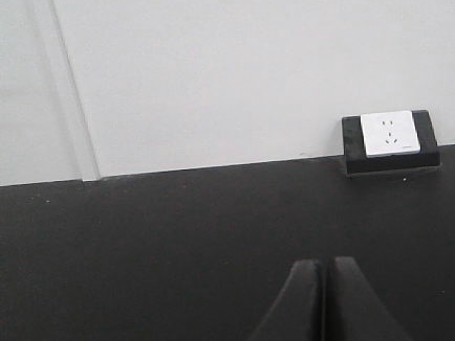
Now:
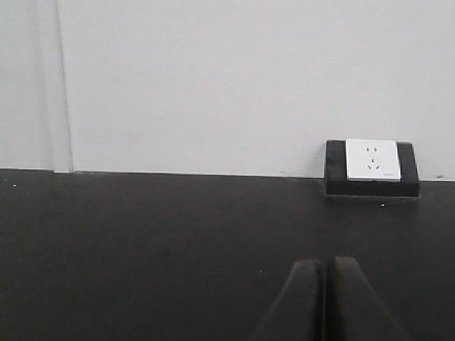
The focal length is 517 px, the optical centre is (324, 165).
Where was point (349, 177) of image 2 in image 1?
[368, 154]
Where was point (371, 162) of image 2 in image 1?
[388, 136]
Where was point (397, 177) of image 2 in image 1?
[416, 148]
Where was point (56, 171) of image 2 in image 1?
[84, 179]
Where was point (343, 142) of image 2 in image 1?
[358, 118]
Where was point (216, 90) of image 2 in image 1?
[225, 82]
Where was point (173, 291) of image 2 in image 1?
[211, 300]
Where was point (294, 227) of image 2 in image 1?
[319, 215]
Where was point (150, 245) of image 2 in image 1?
[183, 251]
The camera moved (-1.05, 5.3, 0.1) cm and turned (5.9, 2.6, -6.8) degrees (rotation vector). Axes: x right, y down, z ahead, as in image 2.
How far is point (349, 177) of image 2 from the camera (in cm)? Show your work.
In image 1: (368, 154)
Lens distortion: small
With the camera's turn undone = (368, 154) rotated by (-5.9, -2.6, 6.8) degrees = (342, 211)
Parallax in y = 211 - 177 = 34 px
Pixels from centre = 211 - 165 = 46 px
Depth = (focal length * move down - pixels from centre * move ahead) / parallax = (517 * 5.3 - 46 * 0.1) / 34 = (2740.1 - 4.6) / 34 = 2735.5 / 34 = 80.5 cm
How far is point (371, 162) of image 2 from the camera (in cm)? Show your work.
In image 1: (388, 136)
Lens distortion: small
With the camera's turn undone = (388, 136) rotated by (-5.9, -2.6, 6.8) degrees = (364, 196)
Parallax in y = 196 - 162 = 34 px
Pixels from centre = 196 - 165 = 31 px
Depth = (focal length * move down - pixels from centre * move ahead) / parallax = (517 * 5.3 - 31 * 0.1) / 34 = (2740.1 - 3.1) / 34 = 2737 / 34 = 80.5 cm
